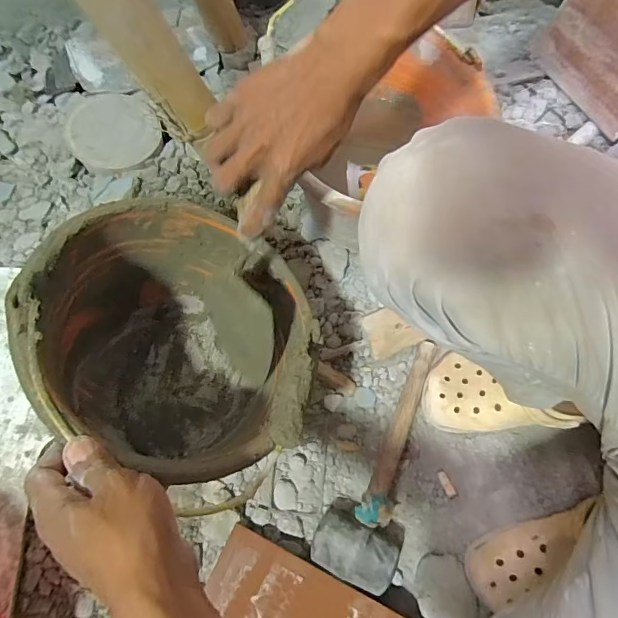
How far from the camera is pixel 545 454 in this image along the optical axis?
0.55 m

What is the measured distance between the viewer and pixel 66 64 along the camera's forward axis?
32.75 inches

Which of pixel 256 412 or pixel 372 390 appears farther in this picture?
pixel 372 390

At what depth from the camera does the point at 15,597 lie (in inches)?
19.63

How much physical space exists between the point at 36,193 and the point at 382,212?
0.70 meters

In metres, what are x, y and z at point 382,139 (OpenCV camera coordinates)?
(0.122, -0.279, 0.729)

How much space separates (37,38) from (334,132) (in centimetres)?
90.8

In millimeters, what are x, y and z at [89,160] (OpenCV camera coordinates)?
(-358, -242, 736)

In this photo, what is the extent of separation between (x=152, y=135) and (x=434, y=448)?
66.8 centimetres

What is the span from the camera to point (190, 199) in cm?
72.6

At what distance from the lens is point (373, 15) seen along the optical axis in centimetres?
29.8

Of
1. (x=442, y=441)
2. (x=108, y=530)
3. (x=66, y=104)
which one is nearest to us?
(x=108, y=530)

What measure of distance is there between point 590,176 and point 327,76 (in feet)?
0.63

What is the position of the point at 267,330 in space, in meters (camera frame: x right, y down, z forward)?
(-0.041, 0.021, 0.437)

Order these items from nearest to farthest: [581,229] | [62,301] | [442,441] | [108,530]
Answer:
[581,229] < [108,530] < [62,301] < [442,441]

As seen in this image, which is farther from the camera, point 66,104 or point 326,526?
point 66,104

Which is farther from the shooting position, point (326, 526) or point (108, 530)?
point (326, 526)

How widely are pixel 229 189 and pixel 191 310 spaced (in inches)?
9.79

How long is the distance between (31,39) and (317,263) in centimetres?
78.8

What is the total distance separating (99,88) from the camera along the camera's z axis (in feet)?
2.66

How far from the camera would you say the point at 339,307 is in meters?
0.65

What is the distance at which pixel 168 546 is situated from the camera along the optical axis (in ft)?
0.82

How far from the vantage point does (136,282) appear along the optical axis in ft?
1.74
